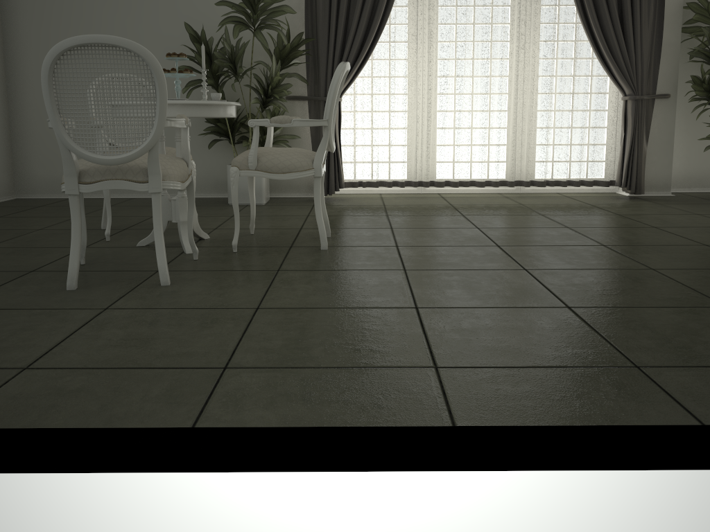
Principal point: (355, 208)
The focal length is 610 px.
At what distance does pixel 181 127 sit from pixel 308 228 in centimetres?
157

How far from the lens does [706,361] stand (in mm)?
1815

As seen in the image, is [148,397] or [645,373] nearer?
[148,397]

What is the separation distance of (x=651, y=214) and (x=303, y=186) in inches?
121

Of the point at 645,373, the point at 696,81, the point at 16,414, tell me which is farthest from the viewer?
the point at 696,81

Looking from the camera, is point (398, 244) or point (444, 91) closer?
point (398, 244)

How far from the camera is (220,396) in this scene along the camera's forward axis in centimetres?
160

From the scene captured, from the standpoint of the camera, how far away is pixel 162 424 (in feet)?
4.77

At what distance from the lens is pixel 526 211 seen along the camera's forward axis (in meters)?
4.92

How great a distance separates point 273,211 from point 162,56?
6.70ft

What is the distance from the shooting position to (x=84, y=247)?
310 cm

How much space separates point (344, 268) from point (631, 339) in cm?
140

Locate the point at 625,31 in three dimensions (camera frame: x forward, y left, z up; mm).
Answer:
(5511, -2431, 1592)

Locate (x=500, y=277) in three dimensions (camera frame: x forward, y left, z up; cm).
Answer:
(282, -67, -32)

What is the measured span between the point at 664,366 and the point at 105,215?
11.7 feet

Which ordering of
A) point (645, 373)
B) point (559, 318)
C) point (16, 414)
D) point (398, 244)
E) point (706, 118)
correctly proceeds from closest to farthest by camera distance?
point (16, 414) < point (645, 373) < point (559, 318) < point (398, 244) < point (706, 118)

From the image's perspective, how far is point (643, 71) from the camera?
219 inches

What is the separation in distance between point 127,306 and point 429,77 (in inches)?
159

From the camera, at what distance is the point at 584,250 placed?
341 cm

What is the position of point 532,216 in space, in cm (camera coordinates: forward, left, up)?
(466, -135, -6)

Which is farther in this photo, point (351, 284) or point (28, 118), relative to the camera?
point (28, 118)

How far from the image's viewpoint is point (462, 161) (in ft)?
19.3

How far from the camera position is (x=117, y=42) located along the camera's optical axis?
2.42m
